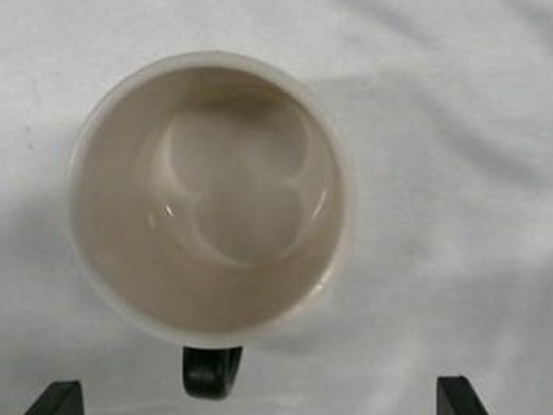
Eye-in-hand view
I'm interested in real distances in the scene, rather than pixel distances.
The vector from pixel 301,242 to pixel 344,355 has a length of 5.7cm.
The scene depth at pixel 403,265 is 26.9cm.
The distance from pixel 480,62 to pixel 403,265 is 9.6cm.
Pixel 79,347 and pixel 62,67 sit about 13.1cm from each other.
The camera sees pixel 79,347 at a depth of 28.9cm.
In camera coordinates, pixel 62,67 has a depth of 27.2cm.
